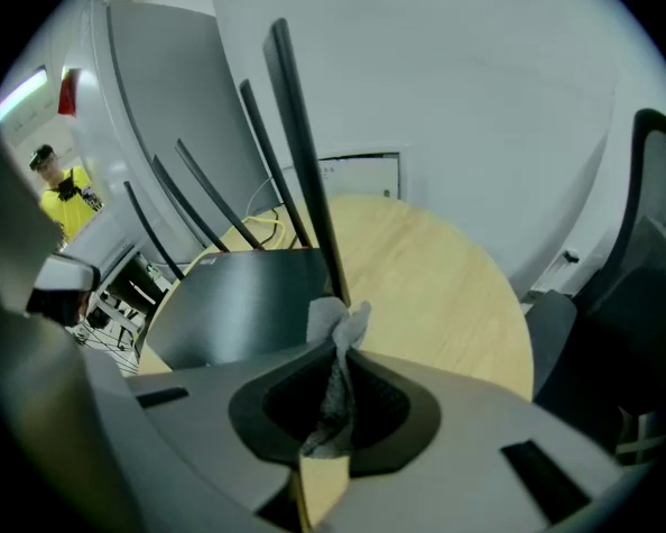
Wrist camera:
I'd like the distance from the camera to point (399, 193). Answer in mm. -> ~347 mm
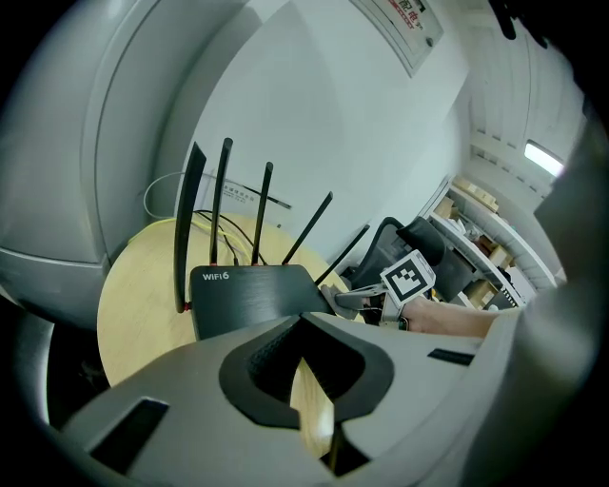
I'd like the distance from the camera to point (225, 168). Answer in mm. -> ~139 mm
